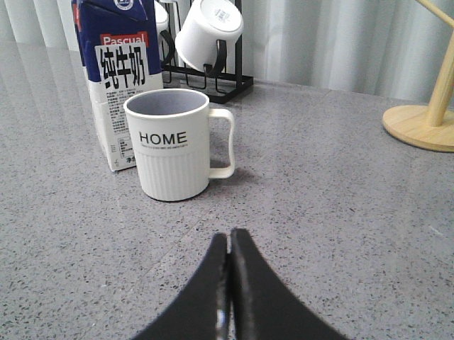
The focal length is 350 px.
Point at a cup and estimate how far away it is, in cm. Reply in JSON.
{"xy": [174, 143], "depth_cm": 32.2}
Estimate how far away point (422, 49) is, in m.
0.581
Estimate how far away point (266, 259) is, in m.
0.290
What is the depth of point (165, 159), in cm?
33.0
